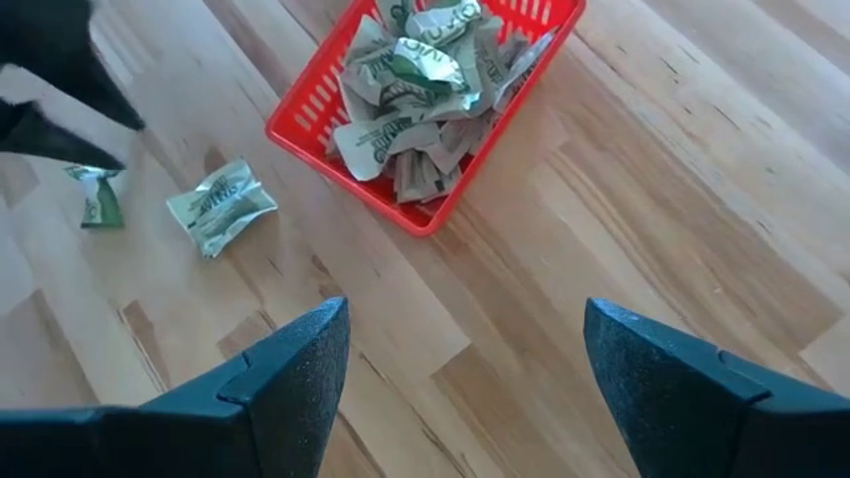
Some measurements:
Q1. Where's the red basket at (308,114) relative to you, gripper frame, all three ways? A rough figure will do.
A1. 8 cm to the left; 4 cm up; 17 cm forward

